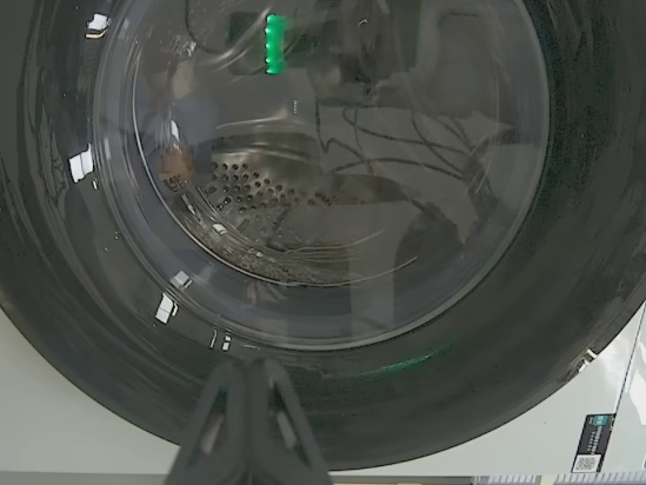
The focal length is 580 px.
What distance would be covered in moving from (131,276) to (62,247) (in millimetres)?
49

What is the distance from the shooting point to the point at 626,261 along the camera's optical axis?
1.146 feet

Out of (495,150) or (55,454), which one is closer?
(495,150)

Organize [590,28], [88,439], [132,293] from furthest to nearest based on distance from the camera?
[88,439] > [132,293] > [590,28]

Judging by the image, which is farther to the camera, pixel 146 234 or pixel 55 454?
pixel 55 454

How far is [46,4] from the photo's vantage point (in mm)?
304

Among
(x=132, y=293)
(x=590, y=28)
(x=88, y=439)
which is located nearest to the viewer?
(x=590, y=28)

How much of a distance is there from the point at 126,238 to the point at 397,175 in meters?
0.186

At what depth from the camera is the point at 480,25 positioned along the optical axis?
348mm

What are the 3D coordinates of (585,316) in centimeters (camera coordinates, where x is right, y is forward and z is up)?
(15.9, 36.7, -4.6)

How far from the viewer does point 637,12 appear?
29.9cm

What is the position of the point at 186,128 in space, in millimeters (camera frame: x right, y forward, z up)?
(-92, 381, 75)

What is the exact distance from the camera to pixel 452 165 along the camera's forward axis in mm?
375

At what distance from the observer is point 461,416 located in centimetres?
40.4

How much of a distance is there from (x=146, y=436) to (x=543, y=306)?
0.322m

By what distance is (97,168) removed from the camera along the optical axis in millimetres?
359

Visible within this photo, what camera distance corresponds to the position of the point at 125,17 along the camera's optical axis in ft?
1.097

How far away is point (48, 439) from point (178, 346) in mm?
178

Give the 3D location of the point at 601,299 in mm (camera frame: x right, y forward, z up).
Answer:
(166, 361, -35)

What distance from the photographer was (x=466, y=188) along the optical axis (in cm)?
37.7

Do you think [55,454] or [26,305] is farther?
[55,454]

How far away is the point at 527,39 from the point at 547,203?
94mm

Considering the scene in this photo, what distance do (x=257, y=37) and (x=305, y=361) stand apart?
0.220m
